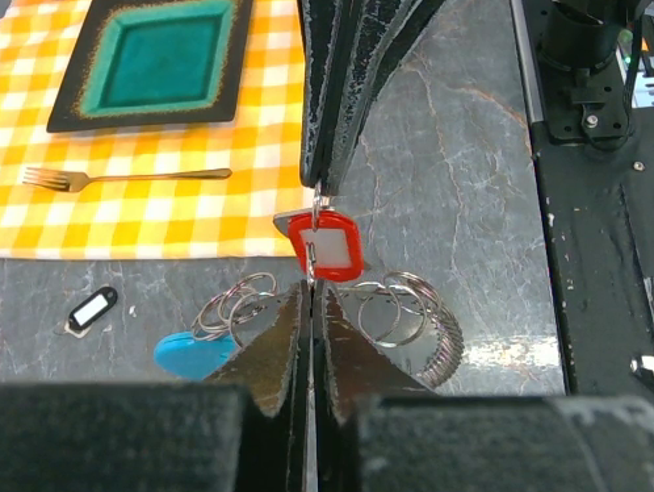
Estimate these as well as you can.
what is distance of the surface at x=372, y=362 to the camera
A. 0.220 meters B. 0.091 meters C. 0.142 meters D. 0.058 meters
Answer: B
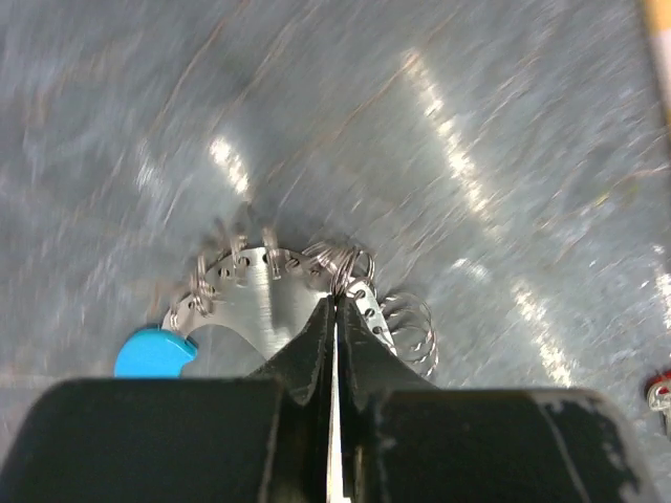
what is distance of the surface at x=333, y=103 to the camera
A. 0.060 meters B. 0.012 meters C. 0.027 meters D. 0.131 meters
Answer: D
